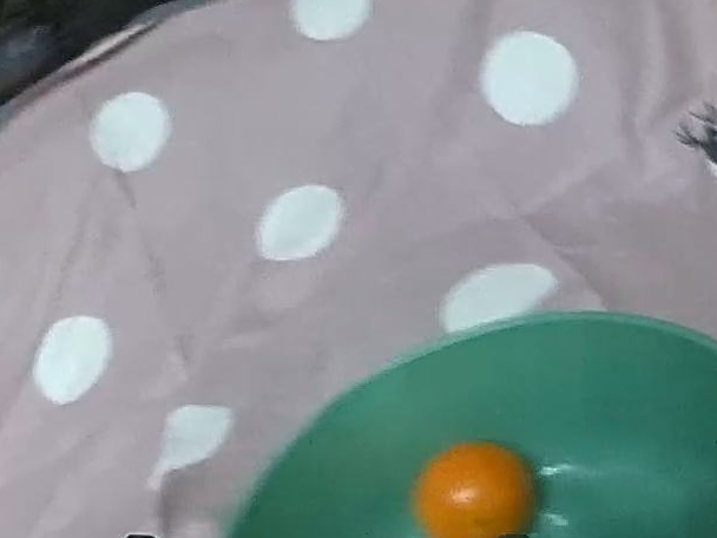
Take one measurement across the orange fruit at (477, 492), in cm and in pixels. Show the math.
Real size ≈ 4.8 cm
Edges: (420, 524), (526, 467)
Size in pixels = sqrt((526 - 420)^2 + (524 - 467)^2) = 120 px
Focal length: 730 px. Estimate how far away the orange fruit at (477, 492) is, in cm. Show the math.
Distance from the camera = focal length * real size / size in pixels = 730 * 4.8 / 120 = 29.2 cm
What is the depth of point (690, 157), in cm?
41.5
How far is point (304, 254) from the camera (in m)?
0.50
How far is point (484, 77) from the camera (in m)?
0.49
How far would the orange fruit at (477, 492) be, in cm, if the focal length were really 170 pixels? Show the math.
Distance from the camera = focal length * real size / size in pixels = 170 * 4.8 / 120 = 6.8 cm
